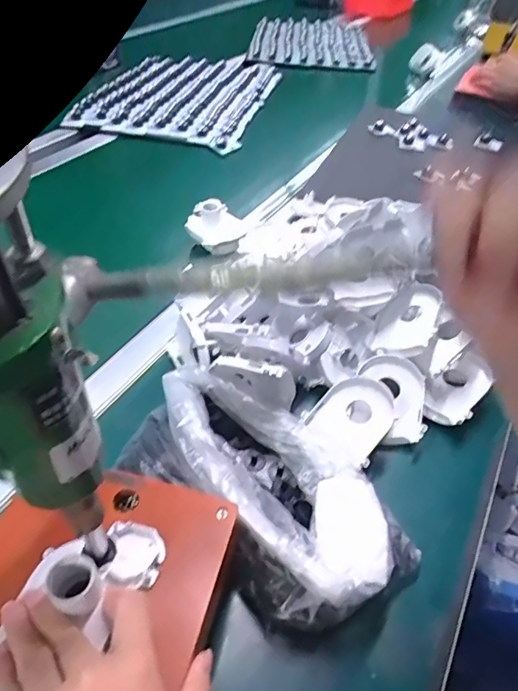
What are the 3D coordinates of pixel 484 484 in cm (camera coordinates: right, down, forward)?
(19.7, 12.2, 42.6)

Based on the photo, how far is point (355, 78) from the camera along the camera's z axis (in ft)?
3.994

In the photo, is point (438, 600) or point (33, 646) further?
point (438, 600)

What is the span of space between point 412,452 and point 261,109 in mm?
832

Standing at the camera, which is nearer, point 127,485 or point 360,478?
point 127,485

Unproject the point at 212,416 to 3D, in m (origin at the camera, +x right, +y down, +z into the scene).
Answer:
(-0.043, 0.066, 0.453)

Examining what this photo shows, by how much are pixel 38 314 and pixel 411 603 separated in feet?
1.078

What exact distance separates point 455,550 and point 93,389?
384mm

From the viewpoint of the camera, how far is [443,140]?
3.032 feet

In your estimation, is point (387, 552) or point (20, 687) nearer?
point (20, 687)

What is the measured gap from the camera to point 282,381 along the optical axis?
0.454m

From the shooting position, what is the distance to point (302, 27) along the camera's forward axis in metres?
1.430

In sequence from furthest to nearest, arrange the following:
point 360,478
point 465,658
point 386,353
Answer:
point 465,658, point 386,353, point 360,478

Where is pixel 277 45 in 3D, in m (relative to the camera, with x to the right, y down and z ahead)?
(0.049, -0.794, 1.312)

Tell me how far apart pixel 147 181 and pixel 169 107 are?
0.565 feet

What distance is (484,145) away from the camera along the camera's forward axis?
3.095ft

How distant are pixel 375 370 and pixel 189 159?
2.005ft

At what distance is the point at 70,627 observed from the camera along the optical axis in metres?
0.268

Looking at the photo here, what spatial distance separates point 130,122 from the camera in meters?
0.928

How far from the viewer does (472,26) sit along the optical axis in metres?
1.526

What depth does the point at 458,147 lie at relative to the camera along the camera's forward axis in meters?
1.113

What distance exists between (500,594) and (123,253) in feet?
2.692

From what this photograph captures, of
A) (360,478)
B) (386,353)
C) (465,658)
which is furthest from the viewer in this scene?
(465,658)
